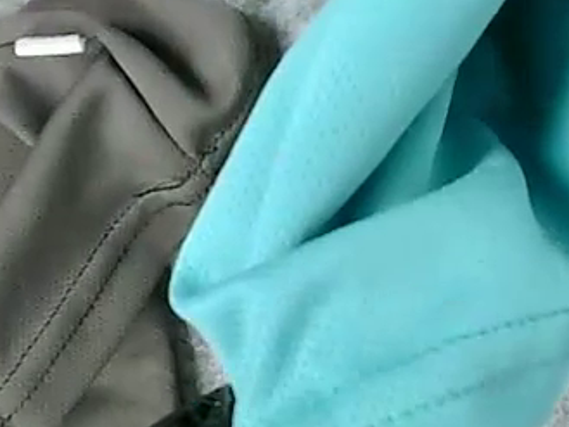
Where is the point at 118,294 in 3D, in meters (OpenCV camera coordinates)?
(-0.043, 0.021, 0.203)

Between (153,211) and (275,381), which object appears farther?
(153,211)

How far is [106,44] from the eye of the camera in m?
0.182

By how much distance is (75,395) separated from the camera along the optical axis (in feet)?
0.646

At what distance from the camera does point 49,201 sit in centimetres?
19.0

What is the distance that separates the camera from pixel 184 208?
0.665ft

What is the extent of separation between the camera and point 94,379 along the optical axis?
0.655ft

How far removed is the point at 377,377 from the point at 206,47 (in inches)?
4.19

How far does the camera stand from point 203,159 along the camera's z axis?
19.3cm

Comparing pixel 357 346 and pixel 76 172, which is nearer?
pixel 357 346

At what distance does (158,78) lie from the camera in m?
0.184

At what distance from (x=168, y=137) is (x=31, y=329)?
58mm

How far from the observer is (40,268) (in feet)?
0.630

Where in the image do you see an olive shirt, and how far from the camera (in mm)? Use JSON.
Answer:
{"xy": [12, 274], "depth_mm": 189}

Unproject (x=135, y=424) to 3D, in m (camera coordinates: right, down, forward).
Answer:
(-0.040, 0.057, 0.209)

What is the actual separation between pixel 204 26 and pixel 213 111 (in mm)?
21

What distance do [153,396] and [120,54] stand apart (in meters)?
0.090
